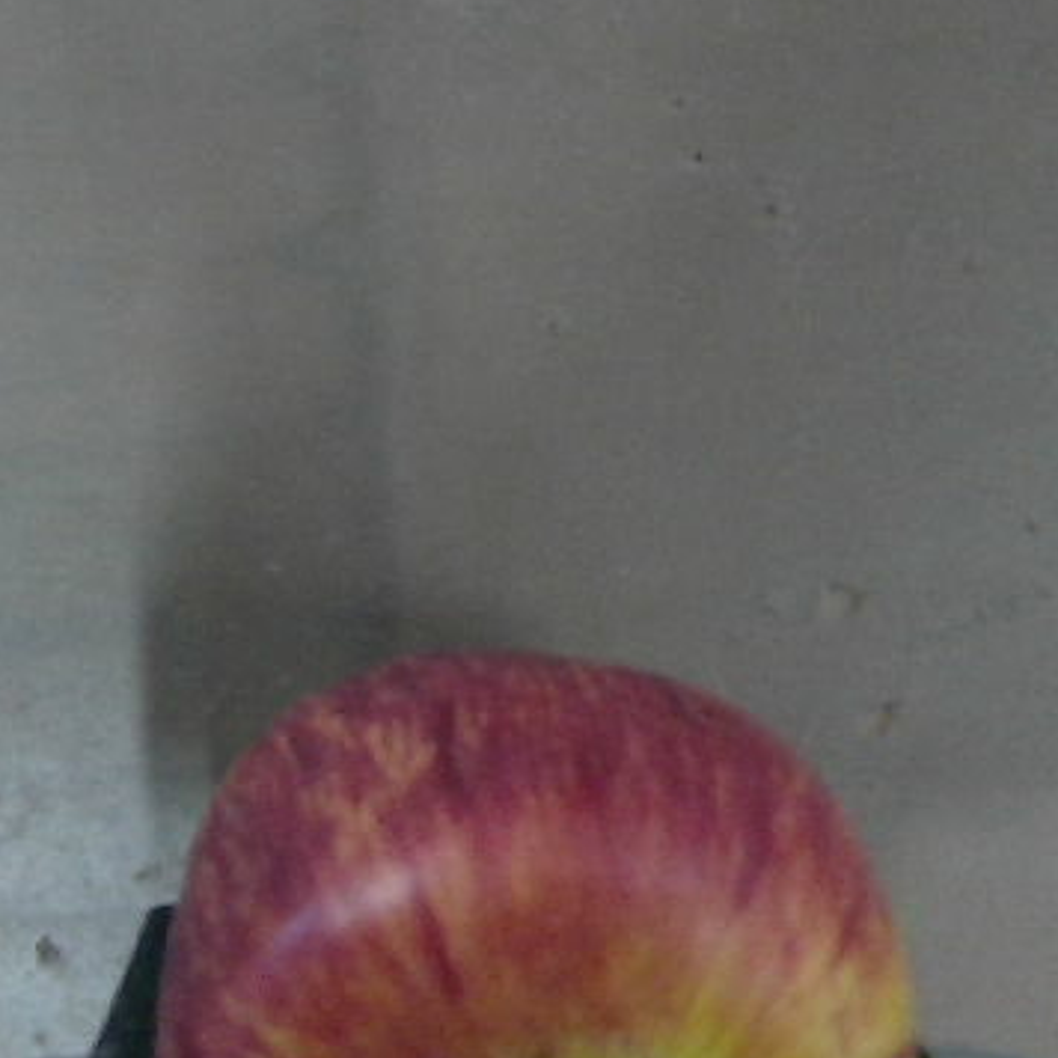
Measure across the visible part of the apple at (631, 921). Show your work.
Physical size: about 6.1 cm
Edges: (173, 921), (893, 921)
Size in pixels = 893 - 173 = 720 px
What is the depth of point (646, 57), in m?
0.148
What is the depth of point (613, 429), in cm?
15.3
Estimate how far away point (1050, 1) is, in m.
0.147
